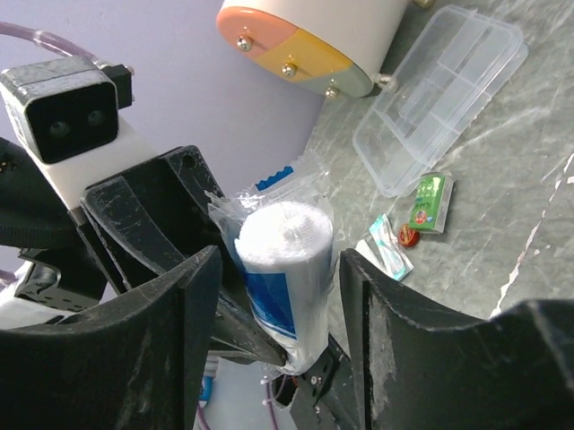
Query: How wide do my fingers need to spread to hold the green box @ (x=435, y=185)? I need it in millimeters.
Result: The width of the green box @ (x=435, y=185) is 32 millimeters.
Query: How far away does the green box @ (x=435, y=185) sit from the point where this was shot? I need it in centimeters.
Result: The z-distance from the camera to the green box @ (x=435, y=185) is 35.4 centimeters.
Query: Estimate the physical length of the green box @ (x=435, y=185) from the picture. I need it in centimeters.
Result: The span of the green box @ (x=435, y=185) along its longest direction is 6.2 centimeters.
